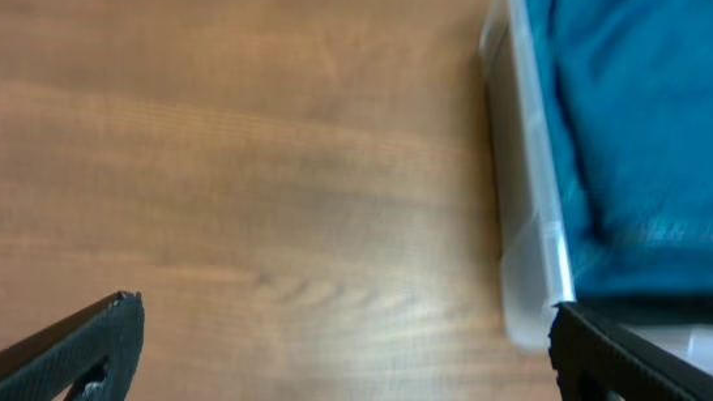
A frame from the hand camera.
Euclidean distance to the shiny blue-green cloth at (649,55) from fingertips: 36.3 cm
